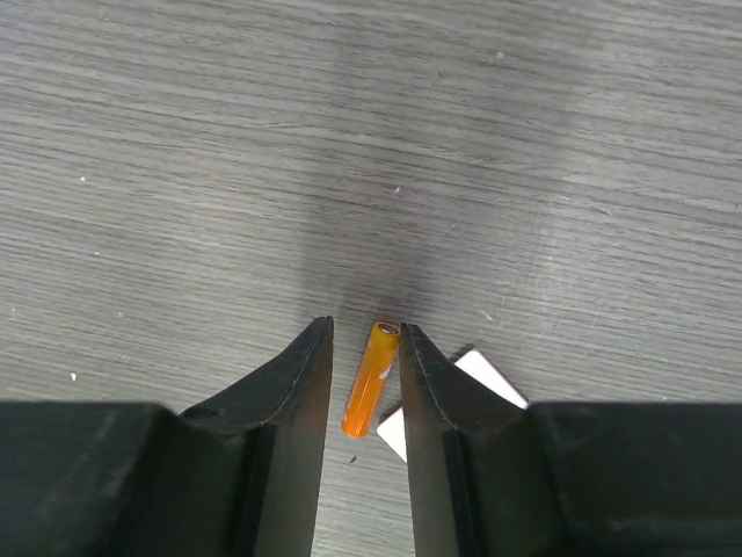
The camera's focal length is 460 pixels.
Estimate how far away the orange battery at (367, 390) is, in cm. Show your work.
Real size ≈ 4.5 cm
Edge pixels: (352, 437), (390, 322)
Apparent size = √((390 - 352)² + (437 - 322)²) = 121 px
Depth = focal length × real size / apparent size = 460 × 4.5 / 121 = 17.1 cm
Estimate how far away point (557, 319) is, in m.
0.15
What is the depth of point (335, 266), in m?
0.15
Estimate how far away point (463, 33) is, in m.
0.13
